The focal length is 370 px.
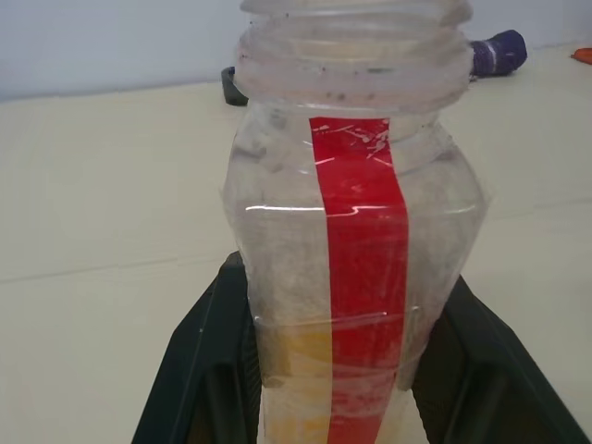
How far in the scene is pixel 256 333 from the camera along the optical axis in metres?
0.067

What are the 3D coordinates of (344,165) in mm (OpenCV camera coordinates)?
(8, -10, 64)

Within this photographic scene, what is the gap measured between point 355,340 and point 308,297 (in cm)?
1.1

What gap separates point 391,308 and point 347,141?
3.0cm

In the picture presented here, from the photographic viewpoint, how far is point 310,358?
0.065m

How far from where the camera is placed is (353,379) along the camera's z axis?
6.6 centimetres

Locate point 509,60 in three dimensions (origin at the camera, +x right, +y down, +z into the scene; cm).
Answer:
(28.9, -22.5, 49.8)

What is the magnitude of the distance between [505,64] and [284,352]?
0.574 meters

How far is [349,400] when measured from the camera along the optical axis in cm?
6.8

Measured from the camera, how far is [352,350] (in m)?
0.063

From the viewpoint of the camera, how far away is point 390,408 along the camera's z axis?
0.233 ft

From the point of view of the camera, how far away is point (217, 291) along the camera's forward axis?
68 millimetres

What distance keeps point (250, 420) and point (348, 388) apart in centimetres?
1.8

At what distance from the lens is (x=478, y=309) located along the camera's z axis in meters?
0.064

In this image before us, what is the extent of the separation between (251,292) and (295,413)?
0.090 ft

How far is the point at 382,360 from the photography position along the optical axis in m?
0.064

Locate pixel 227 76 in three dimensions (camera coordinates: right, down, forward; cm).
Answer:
(-9.4, -19.6, 48.2)
